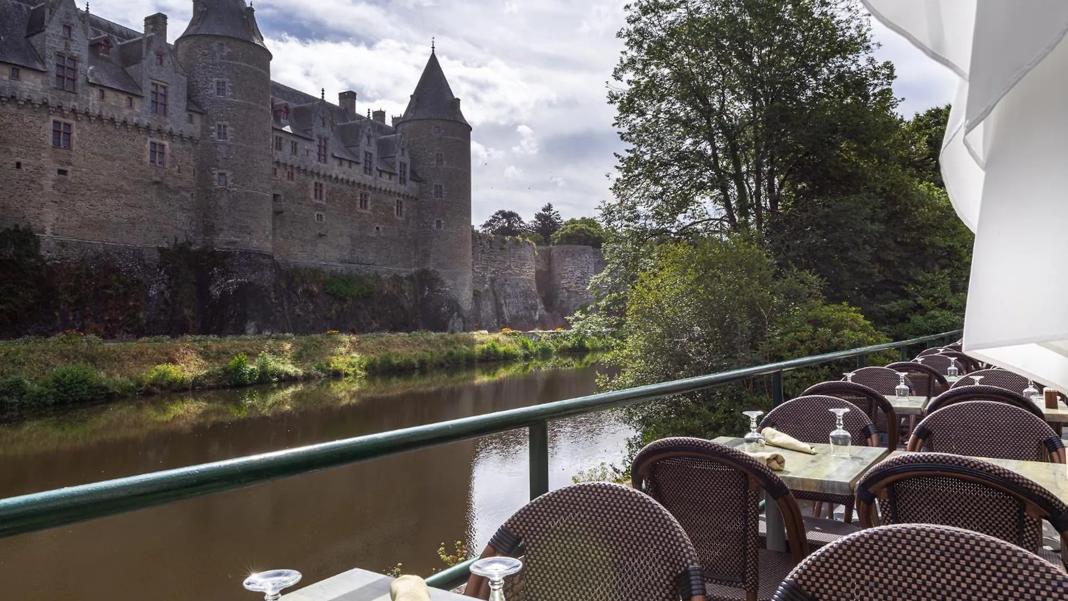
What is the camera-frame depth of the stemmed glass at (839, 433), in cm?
282.4
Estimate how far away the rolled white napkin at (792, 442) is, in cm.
272.7
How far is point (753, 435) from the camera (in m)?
2.748
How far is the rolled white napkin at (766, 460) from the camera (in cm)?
242.0
